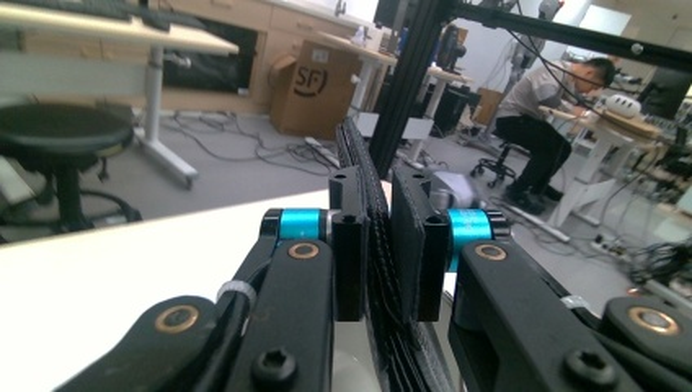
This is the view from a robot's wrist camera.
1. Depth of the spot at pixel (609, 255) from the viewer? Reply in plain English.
Roughly 2.20 meters from the viewpoint.
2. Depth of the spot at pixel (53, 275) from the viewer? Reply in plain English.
Roughly 0.25 meters from the viewpoint.
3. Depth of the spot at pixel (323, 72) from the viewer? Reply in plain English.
Roughly 2.34 meters from the viewpoint.
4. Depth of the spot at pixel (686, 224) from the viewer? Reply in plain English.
Roughly 2.94 meters from the viewpoint.
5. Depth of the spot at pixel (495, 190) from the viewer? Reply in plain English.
Roughly 2.62 meters from the viewpoint.
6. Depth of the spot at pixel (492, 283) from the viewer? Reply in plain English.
Roughly 0.06 meters from the viewpoint.
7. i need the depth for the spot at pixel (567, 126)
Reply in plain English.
Around 2.43 meters.
